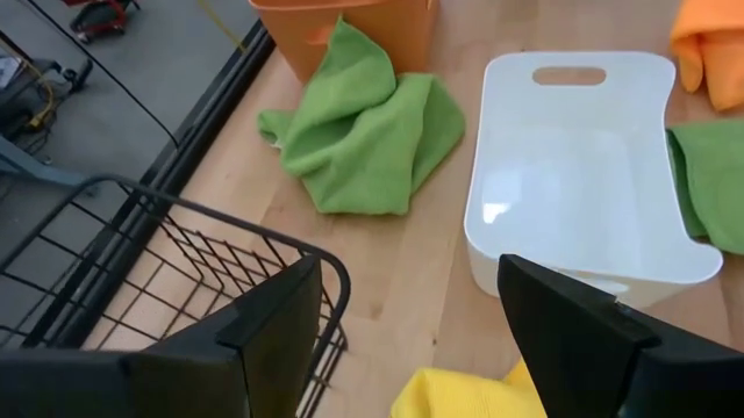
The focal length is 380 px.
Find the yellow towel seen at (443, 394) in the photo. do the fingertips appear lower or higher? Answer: higher
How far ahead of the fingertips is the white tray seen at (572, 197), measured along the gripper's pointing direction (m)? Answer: ~0.22 m
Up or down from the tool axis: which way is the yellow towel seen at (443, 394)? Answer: down
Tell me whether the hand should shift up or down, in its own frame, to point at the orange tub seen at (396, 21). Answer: up
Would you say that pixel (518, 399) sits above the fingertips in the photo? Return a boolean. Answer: false
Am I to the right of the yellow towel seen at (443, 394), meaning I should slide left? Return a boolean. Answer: false
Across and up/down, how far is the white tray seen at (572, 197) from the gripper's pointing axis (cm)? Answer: right: 16 cm / down: 4 cm
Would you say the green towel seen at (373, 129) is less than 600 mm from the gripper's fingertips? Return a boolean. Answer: true
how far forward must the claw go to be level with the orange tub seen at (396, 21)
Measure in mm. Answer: ~303 mm
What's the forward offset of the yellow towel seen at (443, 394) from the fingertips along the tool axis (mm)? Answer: ~88 mm
